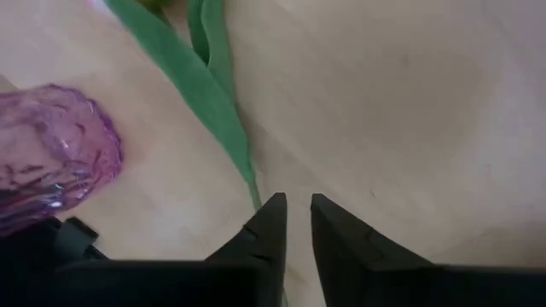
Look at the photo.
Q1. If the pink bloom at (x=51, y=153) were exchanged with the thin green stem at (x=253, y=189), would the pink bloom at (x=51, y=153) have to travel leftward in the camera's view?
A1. no

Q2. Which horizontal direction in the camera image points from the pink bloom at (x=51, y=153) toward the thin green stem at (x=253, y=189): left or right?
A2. right

